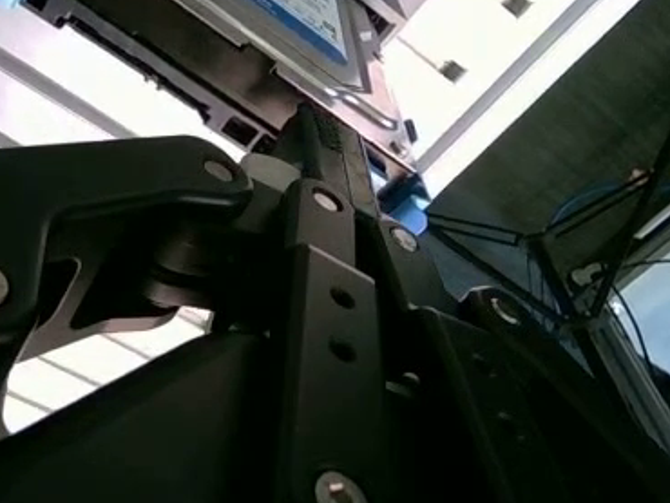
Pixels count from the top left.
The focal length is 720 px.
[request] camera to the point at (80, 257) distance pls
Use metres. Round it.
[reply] 0.10 metres
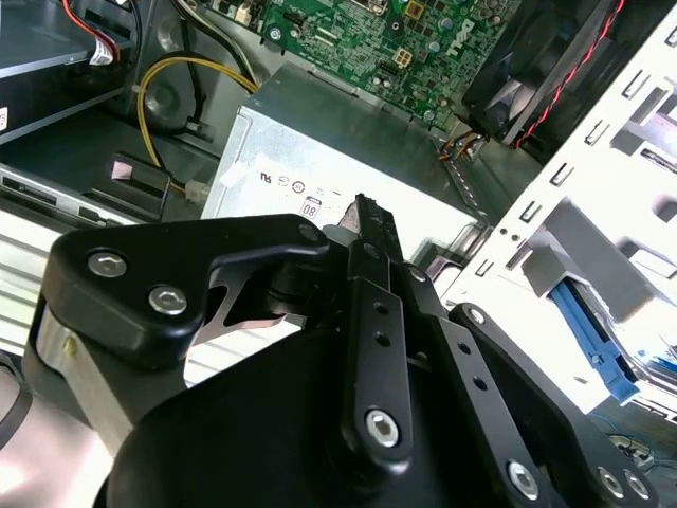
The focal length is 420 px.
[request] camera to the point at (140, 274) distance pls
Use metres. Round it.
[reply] 0.08 metres
